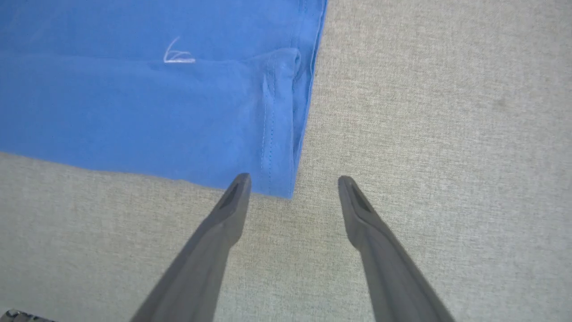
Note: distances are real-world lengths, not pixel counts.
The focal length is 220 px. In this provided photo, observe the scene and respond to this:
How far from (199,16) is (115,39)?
66 millimetres

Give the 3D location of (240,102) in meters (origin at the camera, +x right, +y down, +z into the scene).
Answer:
(-0.031, -0.038, 0.148)

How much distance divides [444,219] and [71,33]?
1.001 feet

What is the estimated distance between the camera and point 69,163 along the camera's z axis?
157mm

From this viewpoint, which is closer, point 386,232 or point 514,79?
point 386,232

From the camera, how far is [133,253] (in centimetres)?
15.9

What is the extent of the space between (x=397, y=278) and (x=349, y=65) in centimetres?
13.2

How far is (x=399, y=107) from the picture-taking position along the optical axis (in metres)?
0.147

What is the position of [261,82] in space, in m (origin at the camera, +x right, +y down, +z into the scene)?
(-0.017, -0.051, 0.144)

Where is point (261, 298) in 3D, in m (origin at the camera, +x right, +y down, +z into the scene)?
(-0.018, 0.096, 0.152)

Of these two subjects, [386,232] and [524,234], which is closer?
[386,232]

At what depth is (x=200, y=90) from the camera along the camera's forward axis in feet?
0.501

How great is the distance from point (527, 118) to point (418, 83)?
0.080 metres

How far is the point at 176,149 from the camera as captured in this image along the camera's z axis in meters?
0.153

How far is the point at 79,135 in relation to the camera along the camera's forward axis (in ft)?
0.510

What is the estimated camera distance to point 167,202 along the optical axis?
0.510 ft

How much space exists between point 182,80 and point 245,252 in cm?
12.8

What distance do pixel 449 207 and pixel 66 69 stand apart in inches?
11.56

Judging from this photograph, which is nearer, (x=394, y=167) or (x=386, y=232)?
(x=386, y=232)

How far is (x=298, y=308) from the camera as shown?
0.493 feet

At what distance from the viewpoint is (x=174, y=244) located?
15.6 cm
